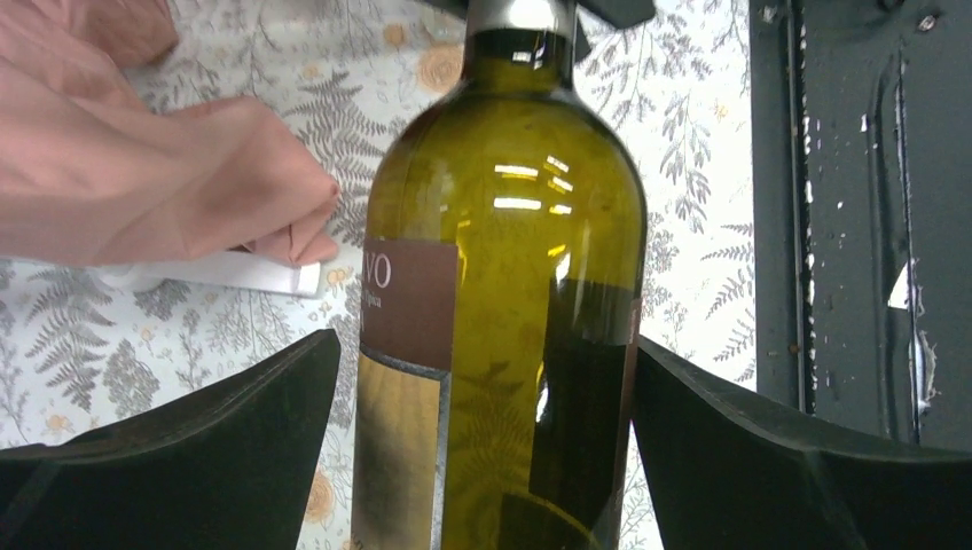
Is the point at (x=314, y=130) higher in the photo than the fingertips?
yep
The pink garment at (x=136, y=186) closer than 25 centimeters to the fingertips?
yep
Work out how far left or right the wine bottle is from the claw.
right by 0.5 centimeters
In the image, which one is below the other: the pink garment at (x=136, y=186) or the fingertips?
the fingertips
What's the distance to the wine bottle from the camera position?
approximately 9.8 centimeters
